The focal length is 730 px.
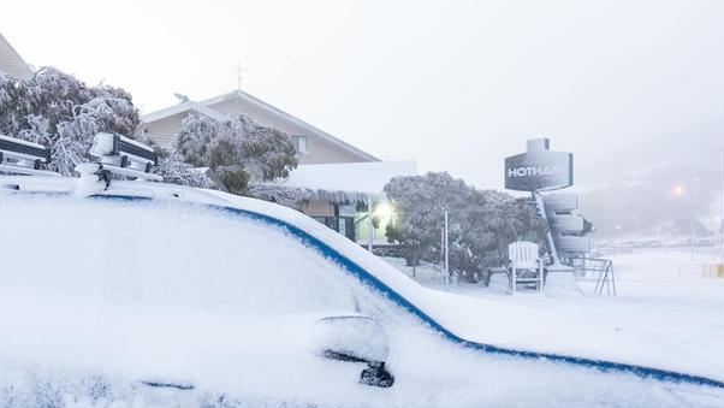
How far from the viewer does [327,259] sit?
3003 millimetres

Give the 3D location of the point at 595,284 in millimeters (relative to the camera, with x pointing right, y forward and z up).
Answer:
(6885, 23646, -2485)

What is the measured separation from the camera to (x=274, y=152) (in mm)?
16997

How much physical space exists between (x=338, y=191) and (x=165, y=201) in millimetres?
23482

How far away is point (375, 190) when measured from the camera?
2762 cm

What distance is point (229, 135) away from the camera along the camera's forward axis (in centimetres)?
1611

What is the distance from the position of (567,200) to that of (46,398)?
80.1 ft

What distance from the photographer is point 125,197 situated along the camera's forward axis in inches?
120

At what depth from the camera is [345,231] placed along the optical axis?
28587 millimetres

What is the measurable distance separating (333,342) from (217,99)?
92.0ft

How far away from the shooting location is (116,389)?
267 centimetres

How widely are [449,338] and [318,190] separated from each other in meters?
23.0

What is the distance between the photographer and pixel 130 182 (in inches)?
125

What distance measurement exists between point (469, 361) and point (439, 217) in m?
22.2

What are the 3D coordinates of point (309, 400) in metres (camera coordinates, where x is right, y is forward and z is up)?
(-0.21, 2.73, -0.74)

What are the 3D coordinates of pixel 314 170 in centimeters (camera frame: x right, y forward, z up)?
(-206, 2991, 137)

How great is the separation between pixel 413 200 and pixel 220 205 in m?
22.6

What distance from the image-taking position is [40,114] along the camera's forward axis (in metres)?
13.0
